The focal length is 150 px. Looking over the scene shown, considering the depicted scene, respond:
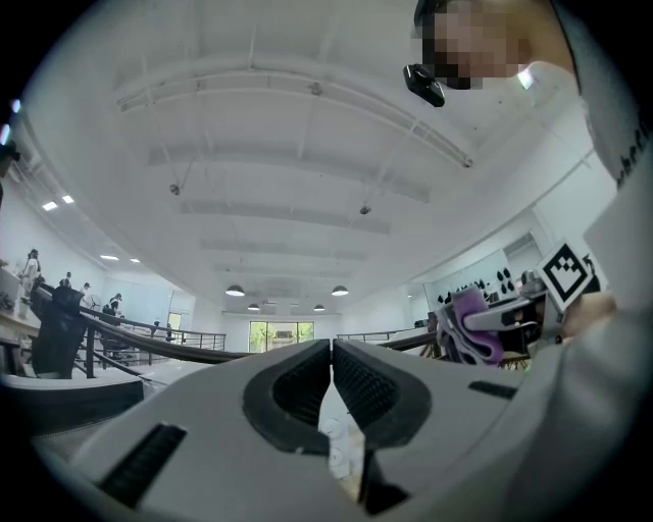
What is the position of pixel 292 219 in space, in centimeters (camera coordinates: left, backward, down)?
(82.6, -338.1, -93.2)

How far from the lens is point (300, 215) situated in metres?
3.446

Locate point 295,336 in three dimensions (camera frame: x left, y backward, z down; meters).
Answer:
(1.483, -6.360, 3.436)

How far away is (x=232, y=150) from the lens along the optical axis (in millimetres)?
1882

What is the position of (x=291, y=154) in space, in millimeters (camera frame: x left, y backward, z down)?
(597, -2138, -1705)

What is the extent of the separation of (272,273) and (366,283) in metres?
3.336

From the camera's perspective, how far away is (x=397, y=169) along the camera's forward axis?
7.887ft

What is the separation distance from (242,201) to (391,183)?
3051mm

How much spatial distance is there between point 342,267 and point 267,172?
3953mm

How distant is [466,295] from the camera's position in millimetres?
184

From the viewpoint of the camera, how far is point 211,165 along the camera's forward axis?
2031 mm

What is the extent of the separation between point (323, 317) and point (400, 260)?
4.596 metres

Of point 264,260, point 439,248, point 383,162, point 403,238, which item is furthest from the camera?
point 264,260

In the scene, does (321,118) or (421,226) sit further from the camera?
(421,226)

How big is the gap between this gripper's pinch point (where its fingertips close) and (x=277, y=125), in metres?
2.614

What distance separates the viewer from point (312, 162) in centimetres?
230.1

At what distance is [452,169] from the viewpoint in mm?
2224

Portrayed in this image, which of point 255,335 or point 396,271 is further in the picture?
point 255,335

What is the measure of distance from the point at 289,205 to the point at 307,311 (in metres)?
4.916

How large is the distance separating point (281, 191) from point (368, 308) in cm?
463.1

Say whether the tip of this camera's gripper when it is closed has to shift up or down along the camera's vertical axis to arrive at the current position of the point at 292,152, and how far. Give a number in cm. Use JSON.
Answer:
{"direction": "up", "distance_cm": 177.7}

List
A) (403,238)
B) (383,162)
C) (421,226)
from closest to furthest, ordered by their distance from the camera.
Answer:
(383,162) < (421,226) < (403,238)

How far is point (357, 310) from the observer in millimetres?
5865

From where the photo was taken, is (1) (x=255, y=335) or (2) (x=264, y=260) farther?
(1) (x=255, y=335)

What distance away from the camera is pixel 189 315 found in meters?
3.709

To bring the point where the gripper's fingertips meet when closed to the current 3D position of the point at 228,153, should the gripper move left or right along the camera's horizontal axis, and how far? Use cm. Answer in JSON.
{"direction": "left", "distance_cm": 162.7}

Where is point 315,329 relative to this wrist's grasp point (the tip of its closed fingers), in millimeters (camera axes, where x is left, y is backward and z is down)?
(585, -6456, 3097)
